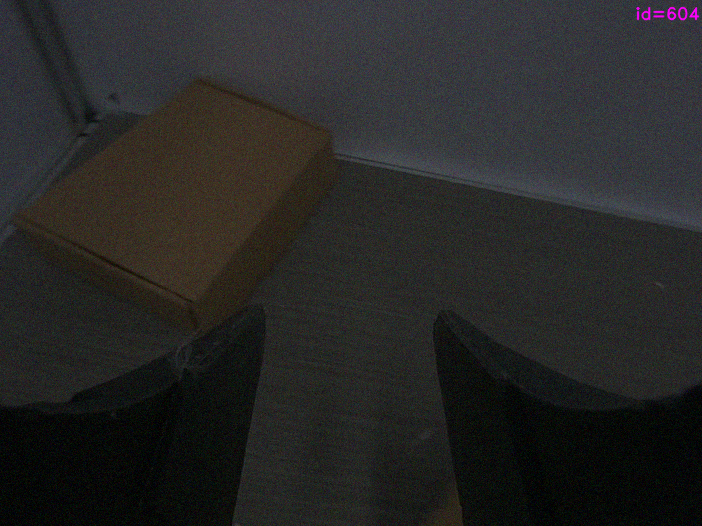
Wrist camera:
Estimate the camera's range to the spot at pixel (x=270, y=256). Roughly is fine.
435 mm
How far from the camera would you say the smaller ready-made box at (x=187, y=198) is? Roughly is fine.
401 mm
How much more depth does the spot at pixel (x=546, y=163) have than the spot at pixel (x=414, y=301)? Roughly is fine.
105 mm
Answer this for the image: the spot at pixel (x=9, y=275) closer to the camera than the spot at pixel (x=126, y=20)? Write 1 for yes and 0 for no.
1
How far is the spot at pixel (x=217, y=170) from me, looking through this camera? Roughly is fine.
428 mm
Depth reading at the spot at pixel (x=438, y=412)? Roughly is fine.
378 mm
